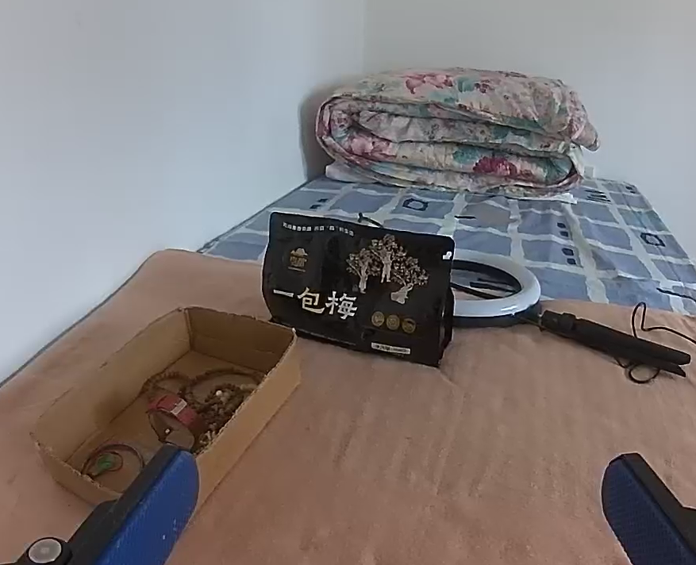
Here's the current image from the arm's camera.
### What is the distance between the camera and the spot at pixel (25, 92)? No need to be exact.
Around 0.50 meters.

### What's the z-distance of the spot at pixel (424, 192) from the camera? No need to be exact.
Around 1.26 meters.

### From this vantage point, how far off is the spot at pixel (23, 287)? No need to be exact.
Around 0.56 meters.

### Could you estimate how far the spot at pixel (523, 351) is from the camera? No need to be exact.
Around 0.58 meters.

